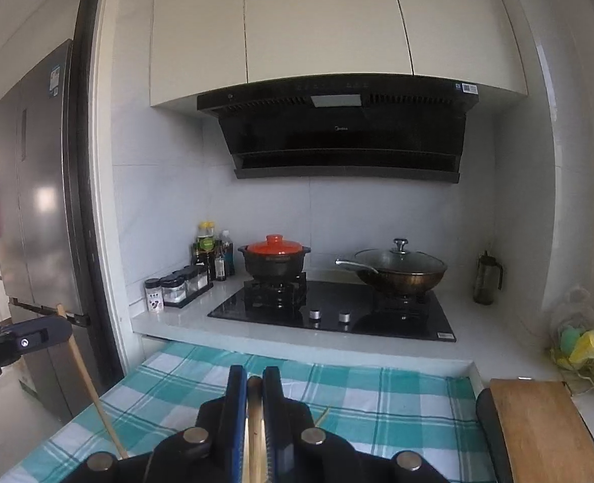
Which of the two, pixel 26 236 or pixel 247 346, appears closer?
pixel 247 346

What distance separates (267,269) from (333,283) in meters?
0.343

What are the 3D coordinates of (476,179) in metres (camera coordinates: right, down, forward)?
(0.725, -0.272, 1.088)

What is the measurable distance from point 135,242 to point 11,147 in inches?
32.18

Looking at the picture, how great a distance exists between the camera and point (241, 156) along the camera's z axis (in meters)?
1.189

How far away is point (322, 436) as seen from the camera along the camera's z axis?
0.071 m

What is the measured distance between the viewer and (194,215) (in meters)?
1.289

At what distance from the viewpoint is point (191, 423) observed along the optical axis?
1.687 ft

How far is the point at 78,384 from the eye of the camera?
975 millimetres

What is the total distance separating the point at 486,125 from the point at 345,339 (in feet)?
3.357

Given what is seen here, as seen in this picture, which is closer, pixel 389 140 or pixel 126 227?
pixel 126 227

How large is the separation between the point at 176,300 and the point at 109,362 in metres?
0.335

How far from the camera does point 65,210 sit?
81.4 centimetres

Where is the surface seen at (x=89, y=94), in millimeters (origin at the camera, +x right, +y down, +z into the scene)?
(-584, -472, 702)

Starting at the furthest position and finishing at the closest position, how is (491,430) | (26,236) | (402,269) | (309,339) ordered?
(26,236) > (402,269) > (309,339) > (491,430)

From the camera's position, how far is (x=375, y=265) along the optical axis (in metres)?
0.871

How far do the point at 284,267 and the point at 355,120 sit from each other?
0.560m

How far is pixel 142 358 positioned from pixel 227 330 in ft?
1.205

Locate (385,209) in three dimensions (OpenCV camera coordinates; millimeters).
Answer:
(356, -133, 1206)

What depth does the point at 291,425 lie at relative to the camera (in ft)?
0.253

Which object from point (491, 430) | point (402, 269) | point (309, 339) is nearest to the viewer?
point (491, 430)

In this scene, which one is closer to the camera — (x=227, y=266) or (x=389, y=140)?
(x=389, y=140)

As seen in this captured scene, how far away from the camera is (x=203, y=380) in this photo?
2.192 feet
